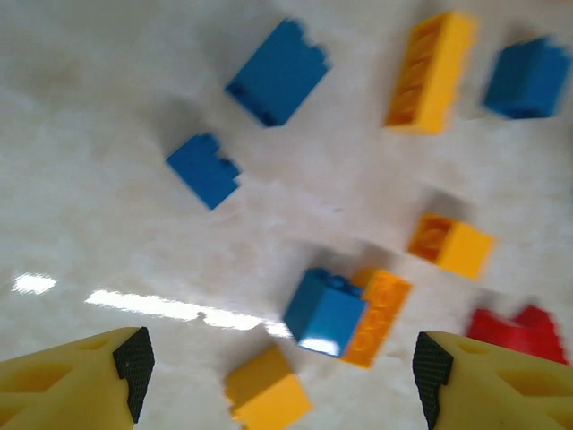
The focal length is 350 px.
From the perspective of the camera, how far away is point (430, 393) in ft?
0.28

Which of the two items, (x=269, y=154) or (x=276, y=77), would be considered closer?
(x=276, y=77)

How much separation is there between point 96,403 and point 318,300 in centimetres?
14.4

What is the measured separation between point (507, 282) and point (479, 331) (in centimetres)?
5.0

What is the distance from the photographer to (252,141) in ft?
0.65

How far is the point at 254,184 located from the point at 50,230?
10.8 centimetres

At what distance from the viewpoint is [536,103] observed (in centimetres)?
21.7

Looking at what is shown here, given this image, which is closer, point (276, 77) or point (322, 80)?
point (276, 77)

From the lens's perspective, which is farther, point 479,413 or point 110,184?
point 110,184

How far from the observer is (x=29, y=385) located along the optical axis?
6.9cm

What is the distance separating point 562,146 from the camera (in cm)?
27.6

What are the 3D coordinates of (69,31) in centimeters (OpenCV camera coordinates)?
(-9.8, -8.6, 16.1)

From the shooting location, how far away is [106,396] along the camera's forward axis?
71 mm

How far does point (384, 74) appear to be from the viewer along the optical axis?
0.21 meters

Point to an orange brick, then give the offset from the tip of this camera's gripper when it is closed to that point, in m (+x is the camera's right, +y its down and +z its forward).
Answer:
(380, 305), offset (0.063, 0.022, 0.130)

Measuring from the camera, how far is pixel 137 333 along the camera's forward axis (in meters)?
0.09

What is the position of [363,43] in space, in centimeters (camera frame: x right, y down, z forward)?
(4.9, -10.3, 20.7)

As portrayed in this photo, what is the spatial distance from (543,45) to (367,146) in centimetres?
12.0

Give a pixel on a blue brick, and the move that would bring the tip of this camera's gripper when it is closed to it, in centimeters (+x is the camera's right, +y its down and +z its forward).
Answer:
(324,310), offset (2.4, 1.8, 10.5)
